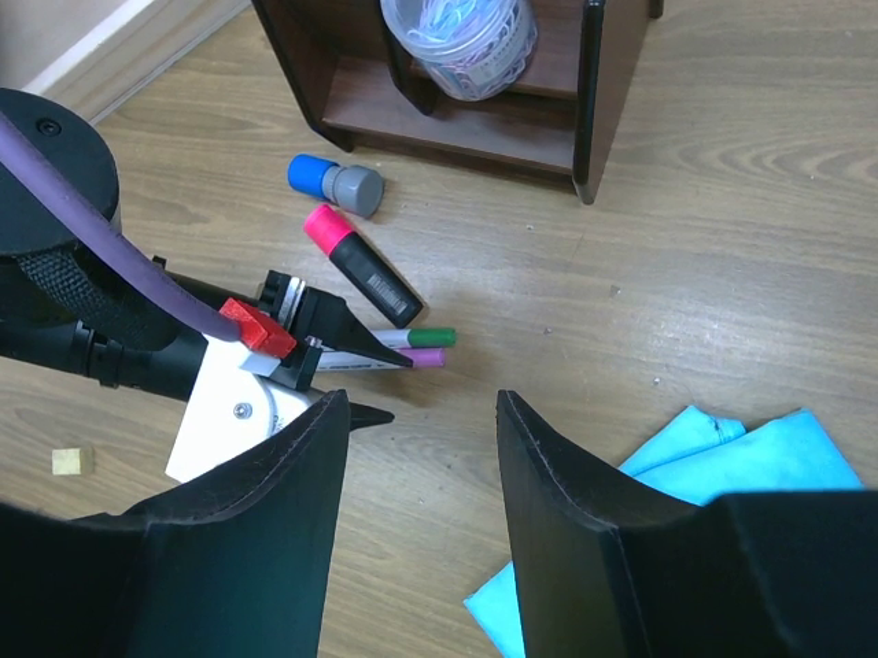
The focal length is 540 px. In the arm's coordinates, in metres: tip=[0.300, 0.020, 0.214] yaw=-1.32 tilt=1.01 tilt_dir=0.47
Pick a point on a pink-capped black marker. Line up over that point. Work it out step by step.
Pink-capped black marker: pixel (358, 261)
Spot straight below the gripper: (539, 393)
Gap right in the image ≈ -0.118 m
Gap up in the image ≈ 0.090 m
Image right, in the arm's axes = (cos(yaw), sin(yaw)) = (cos(-1.32), sin(-1.32)) = (0.248, -0.969)
Image up, in the arm's axes = (-sin(yaw), cos(yaw)) = (0.969, 0.248)
Move = gap right * image right + gap up * image up = -0.118 * (0.248, -0.969) + 0.090 * (0.969, 0.248) = (0.058, 0.137) m
Goal = tip + move = (0.300, 0.020) + (0.058, 0.137) = (0.358, 0.157) m
Length of the move = sqrt(0.058^2 + 0.137^2) = 0.149 m
Lined up before the move (within 0.02 m)? 0.149 >= 0.02, so no
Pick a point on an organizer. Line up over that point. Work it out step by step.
Organizer: pixel (361, 89)
Spot straight below the gripper: (539, 393)
Gap right in the image ≈ -0.099 m
Gap up in the image ≈ 0.193 m
Image right, in the arm's axes = (cos(yaw), sin(yaw)) = (cos(-1.32), sin(-1.32)) = (0.248, -0.969)
Image up, in the arm's axes = (-sin(yaw), cos(yaw)) = (0.969, 0.248)
Move = gap right * image right + gap up * image up = -0.099 * (0.248, -0.969) + 0.193 * (0.969, 0.248) = (0.162, 0.144) m
Goal = tip + move = (0.300, 0.020) + (0.162, 0.144) = (0.462, 0.164) m
Length of the move = sqrt(0.162^2 + 0.144^2) = 0.217 m
Lined up before the move (within 0.02 m)? 0.217 >= 0.02, so no
